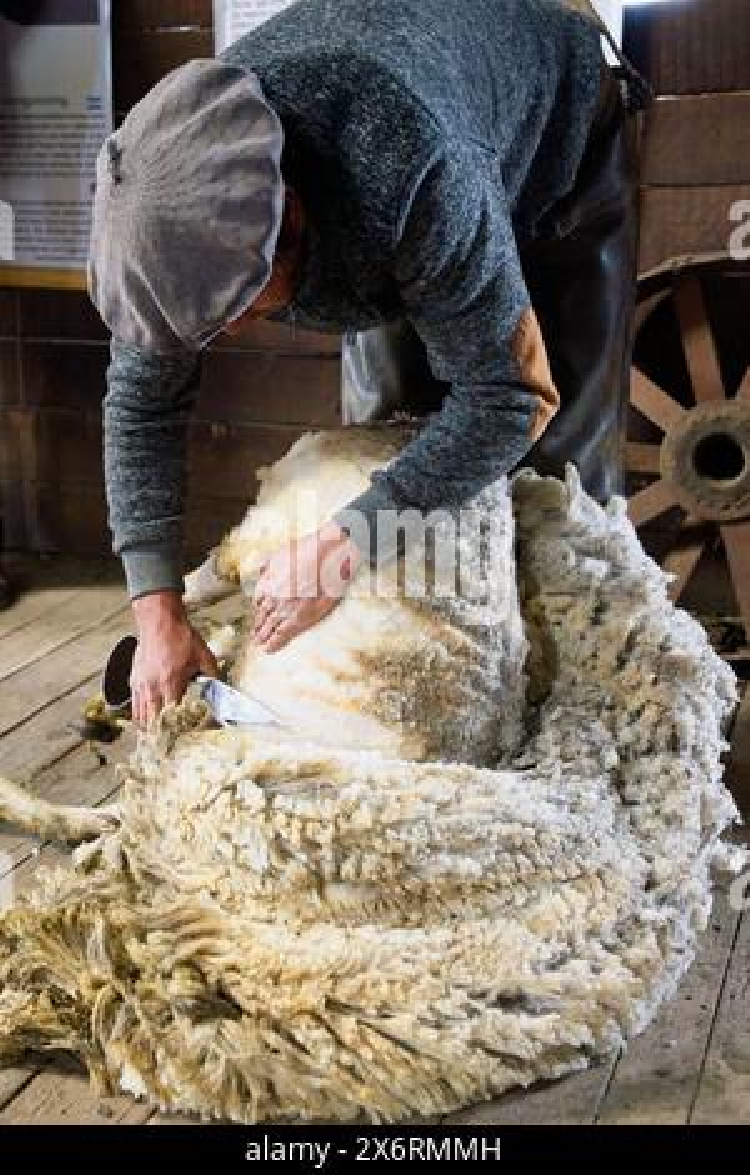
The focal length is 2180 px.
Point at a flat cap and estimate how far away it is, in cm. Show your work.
Location: (186, 208)
Endpoints: (151, 348), (223, 63)
Apparent size = √((223 - 151)² + (348 - 63)²) = 294 px
Real size ≈ 28.0 cm
Distance = focal length × real size / apparent size = 2180 × 28.0 / 294 = 207.6 cm
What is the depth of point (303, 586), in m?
2.275
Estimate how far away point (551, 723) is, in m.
2.427
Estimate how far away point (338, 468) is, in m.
2.382
